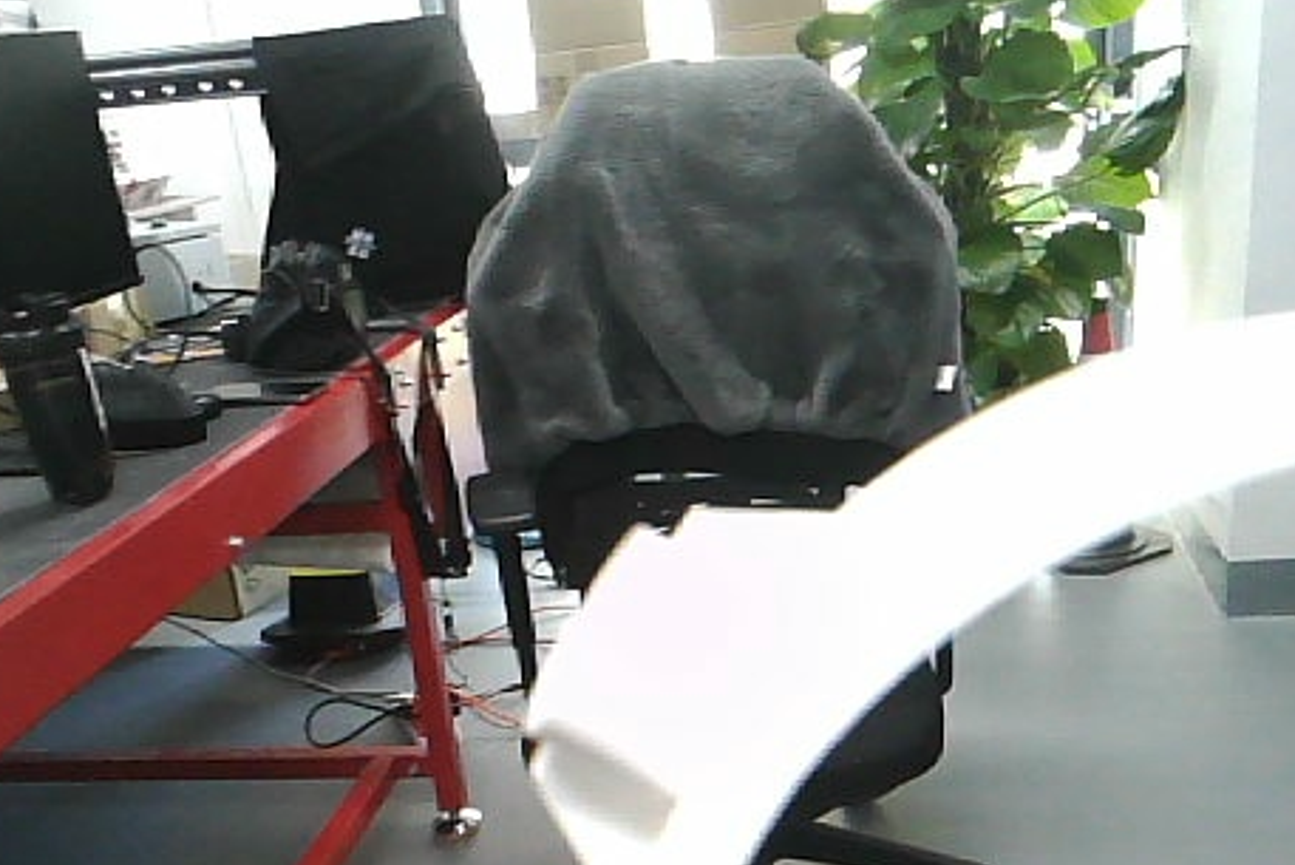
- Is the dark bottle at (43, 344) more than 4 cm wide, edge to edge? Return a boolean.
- true
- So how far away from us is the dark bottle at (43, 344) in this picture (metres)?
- 1.357 m
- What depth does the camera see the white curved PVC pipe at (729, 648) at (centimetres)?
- 9.6 cm
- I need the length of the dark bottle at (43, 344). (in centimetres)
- 20.3 cm
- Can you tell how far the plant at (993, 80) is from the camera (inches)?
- 99.7 in
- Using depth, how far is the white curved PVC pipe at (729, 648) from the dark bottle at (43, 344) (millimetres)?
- 1410 mm
